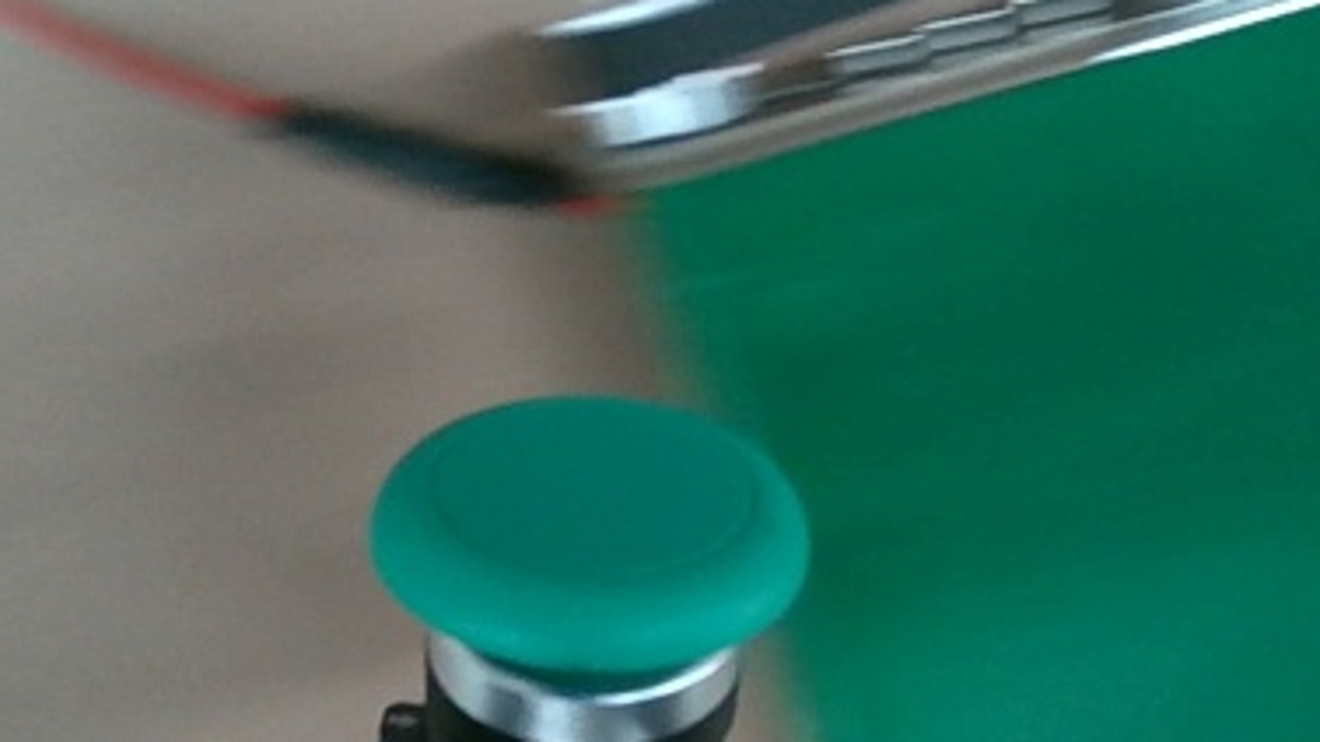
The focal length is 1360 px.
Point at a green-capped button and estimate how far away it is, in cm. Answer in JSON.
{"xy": [568, 533], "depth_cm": 11.9}
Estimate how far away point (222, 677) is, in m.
0.31
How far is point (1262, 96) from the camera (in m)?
0.20
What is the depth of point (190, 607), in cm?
30.5
